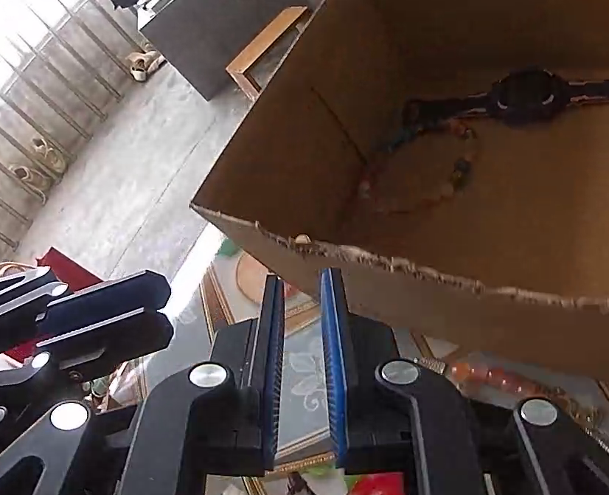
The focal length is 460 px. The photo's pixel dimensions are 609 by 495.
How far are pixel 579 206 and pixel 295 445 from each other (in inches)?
8.67

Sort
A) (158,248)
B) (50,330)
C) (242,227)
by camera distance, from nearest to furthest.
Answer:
1. (50,330)
2. (242,227)
3. (158,248)

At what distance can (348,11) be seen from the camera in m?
0.30

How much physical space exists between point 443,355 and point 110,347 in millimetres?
173

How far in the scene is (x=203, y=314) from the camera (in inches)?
14.16

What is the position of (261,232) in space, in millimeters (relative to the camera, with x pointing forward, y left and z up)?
(203, 19, 7)

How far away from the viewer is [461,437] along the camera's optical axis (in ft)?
0.22

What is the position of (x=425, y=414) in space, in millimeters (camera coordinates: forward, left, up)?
(72, -21, -29)

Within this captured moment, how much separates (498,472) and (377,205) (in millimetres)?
256

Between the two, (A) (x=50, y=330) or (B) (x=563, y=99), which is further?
(B) (x=563, y=99)

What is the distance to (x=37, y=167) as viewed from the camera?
2160 mm

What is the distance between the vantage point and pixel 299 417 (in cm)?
27.0

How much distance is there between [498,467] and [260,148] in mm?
224

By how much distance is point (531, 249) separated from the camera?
238 mm

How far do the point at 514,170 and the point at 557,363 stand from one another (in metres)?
0.14

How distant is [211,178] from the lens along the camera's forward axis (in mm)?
241

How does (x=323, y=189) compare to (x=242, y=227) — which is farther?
(x=323, y=189)

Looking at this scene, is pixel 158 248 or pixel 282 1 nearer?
pixel 158 248

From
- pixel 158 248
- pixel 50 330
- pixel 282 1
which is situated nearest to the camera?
pixel 50 330

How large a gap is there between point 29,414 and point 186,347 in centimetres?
22.7

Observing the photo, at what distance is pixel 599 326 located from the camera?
124 mm

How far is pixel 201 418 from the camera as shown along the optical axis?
7.6cm

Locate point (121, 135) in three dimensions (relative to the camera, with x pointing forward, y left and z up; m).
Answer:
(2.024, 0.893, 0.524)
